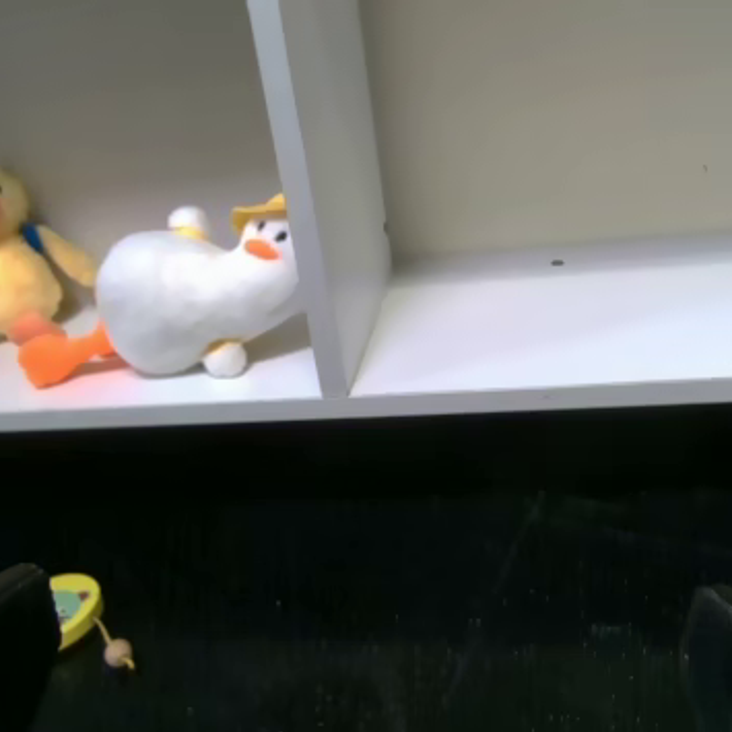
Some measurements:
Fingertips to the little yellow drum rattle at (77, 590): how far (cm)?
29.5
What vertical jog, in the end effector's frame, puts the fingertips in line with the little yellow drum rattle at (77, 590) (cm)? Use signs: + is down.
18.3
